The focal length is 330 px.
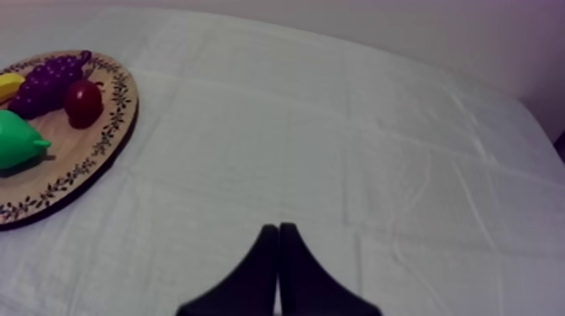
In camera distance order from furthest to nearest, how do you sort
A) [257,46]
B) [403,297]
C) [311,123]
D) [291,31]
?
[291,31]
[257,46]
[311,123]
[403,297]

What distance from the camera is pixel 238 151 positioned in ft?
1.154

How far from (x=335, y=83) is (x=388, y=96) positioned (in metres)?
0.095

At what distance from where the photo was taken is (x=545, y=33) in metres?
0.560

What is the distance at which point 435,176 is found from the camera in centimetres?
41.0

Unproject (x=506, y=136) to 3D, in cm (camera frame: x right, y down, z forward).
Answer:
(41.8, -4.4, 53.7)

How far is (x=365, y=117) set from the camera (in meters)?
0.453

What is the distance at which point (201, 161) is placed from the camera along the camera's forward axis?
0.329 metres

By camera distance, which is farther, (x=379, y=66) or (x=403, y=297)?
(x=379, y=66)

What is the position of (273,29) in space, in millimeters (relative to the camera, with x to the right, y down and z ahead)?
(-34, -240, 573)

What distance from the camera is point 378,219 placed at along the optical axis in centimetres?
34.0

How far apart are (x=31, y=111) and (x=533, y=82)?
993mm

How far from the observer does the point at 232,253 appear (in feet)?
0.888

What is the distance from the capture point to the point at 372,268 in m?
0.301

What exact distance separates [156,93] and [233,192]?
173 mm

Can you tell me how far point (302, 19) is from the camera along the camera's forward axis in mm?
584

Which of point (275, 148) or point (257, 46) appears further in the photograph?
point (257, 46)

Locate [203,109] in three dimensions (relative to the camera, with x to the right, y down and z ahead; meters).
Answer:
(-0.106, -0.060, 0.382)

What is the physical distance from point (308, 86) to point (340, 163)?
145 millimetres

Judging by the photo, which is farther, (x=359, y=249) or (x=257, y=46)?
(x=257, y=46)

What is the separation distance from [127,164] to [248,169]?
12.7 centimetres

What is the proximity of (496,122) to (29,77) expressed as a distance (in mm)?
768

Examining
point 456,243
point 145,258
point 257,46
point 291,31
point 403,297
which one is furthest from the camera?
point 291,31
